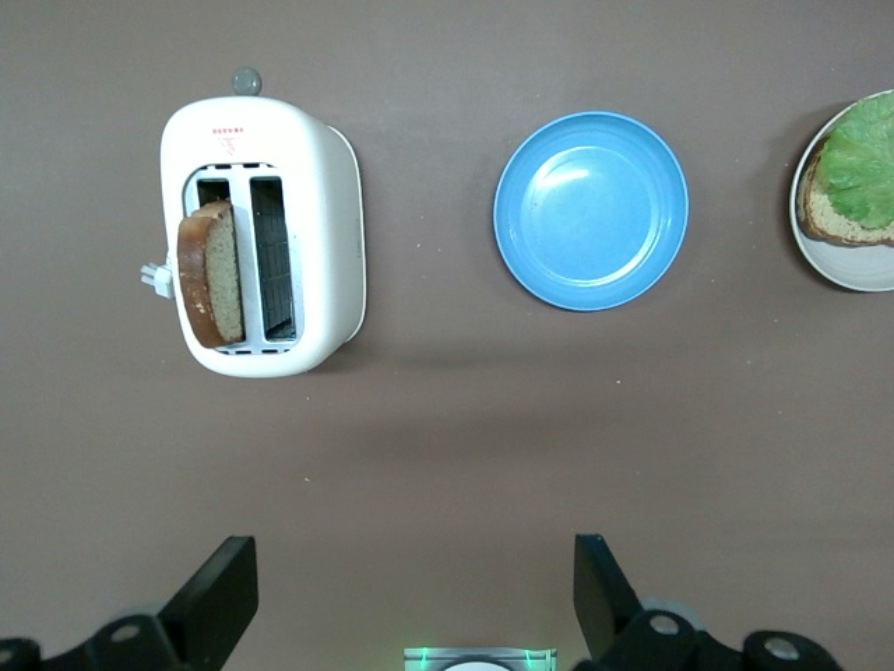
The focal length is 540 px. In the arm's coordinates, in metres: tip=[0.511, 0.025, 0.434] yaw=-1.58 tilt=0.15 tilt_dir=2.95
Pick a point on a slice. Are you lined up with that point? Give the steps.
Slice: at (206, 236)
Spot straight below the gripper: (453, 303)
Offset right in the image: about -0.166 m
Offset up in the image: about 0.084 m
Image right, in the arm's axes = (cos(yaw), sin(yaw)) = (cos(-1.58), sin(-1.58)) = (-0.009, -1.000)
Image up, in the arm's axes = (-sin(yaw), cos(yaw)) = (1.000, -0.009)
Move = offset right * image right + offset up * image up = -0.166 * (-0.009, -1.000) + 0.084 * (1.000, -0.009) = (0.085, 0.165) m
New position = tip + move = (0.511, 0.025) + (0.085, 0.165) = (0.596, 0.190) m
Length of the move = sqrt(0.085^2 + 0.165^2) = 0.186 m
Lined up (within 0.02 m)? 0.186 >= 0.02, so no
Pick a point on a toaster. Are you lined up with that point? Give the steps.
Toaster: at (253, 153)
Spot straight below the gripper: (453, 303)
Offset right in the image: about -0.144 m
Offset up in the image: about 0.145 m
Image right, in the arm's axes = (cos(yaw), sin(yaw)) = (cos(-1.58), sin(-1.58)) = (-0.009, -1.000)
Image up, in the arm's axes = (-sin(yaw), cos(yaw)) = (1.000, -0.009)
Move = offset right * image right + offset up * image up = -0.144 * (-0.009, -1.000) + 0.145 * (1.000, -0.009) = (0.146, 0.143) m
New position = tip + move = (0.511, 0.025) + (0.146, 0.143) = (0.657, 0.168) m
Length of the move = sqrt(0.146^2 + 0.143^2) = 0.204 m
Lined up (within 0.02 m)? 0.204 >= 0.02, so no
